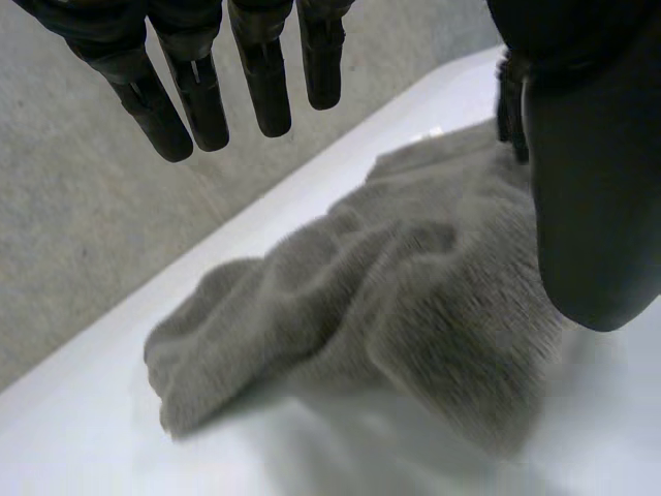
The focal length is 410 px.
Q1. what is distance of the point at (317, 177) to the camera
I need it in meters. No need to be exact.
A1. Depth: 0.70 meters.

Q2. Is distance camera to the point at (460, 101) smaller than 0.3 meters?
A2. No

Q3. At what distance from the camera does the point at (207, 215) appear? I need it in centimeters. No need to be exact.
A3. The camera is 74 centimeters from the point at (207, 215).

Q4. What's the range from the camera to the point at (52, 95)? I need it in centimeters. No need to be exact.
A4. I'd estimate 59 centimeters.

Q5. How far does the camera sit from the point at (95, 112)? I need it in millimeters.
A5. Looks like 626 millimeters.

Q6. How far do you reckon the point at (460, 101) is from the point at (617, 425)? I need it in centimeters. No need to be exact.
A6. Somewhere around 57 centimeters.

